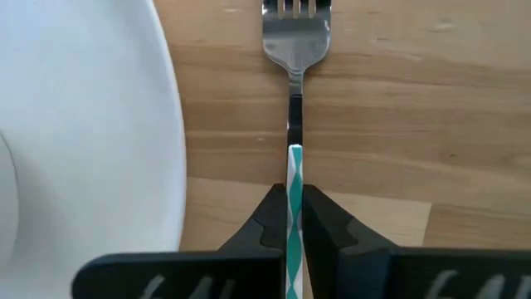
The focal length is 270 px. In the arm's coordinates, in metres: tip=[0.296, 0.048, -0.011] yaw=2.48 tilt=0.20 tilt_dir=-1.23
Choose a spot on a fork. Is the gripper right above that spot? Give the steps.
Fork: pixel (295, 25)
Going straight down, the gripper lands at: (297, 192)
Gap right in the image ≈ -0.002 m
Gap up in the image ≈ 0.064 m
Image right, in the arm's axes = (cos(yaw), sin(yaw)) = (cos(2.48), sin(2.48)) = (-0.789, 0.614)
Image up, in the arm's axes = (-sin(yaw), cos(yaw)) = (-0.614, -0.789)
Move = gap right · image right + gap up · image up = -0.002 · (-0.789, 0.614) + 0.064 · (-0.614, -0.789) = (-0.038, -0.052) m
New position = tip + move = (0.296, 0.048) + (-0.038, -0.052) = (0.258, -0.004) m
Distance to move = √((-0.038)² + (-0.052)²) = 0.064 m
Lined up (within 0.02 m)? 0.064 ≥ 0.02, so no
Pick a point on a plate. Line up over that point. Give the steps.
Plate: pixel (91, 119)
Going straight down, the gripper lands at: (297, 192)
Gap right in the image ≈ -0.089 m
Gap up in the image ≈ 0.030 m
Image right, in the arm's axes = (cos(yaw), sin(yaw)) = (cos(2.48), sin(2.48)) = (-0.789, 0.614)
Image up, in the arm's axes = (-sin(yaw), cos(yaw)) = (-0.614, -0.789)
Move = gap right · image right + gap up · image up = -0.089 · (-0.789, 0.614) + 0.030 · (-0.614, -0.789) = (0.052, -0.078) m
New position = tip + move = (0.296, 0.048) + (0.052, -0.078) = (0.348, -0.030) m
Distance to move = √(0.052² + (-0.078)²) = 0.094 m
Already lined up (within 0.02 m)? 0.094 ≥ 0.02, so no
